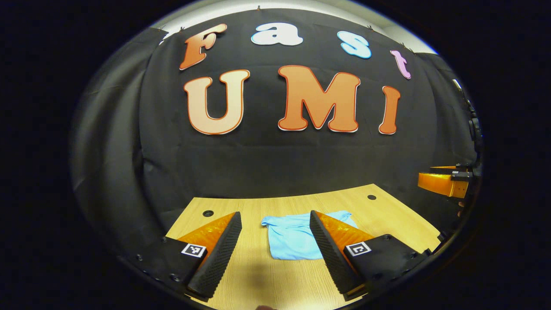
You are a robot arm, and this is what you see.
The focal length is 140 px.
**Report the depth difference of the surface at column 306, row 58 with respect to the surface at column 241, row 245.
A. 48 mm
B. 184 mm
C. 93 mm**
C

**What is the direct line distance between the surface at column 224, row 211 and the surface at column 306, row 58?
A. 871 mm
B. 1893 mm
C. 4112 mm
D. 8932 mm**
A

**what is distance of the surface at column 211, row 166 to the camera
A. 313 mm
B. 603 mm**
B

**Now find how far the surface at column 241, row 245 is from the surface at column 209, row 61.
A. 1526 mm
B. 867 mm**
B

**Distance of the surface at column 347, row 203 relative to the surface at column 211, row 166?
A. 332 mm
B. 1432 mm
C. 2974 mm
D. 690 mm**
D

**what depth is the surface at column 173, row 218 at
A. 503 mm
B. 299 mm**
A

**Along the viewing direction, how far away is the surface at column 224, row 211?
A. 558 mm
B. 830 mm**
A

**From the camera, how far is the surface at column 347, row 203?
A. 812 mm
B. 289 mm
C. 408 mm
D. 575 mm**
D

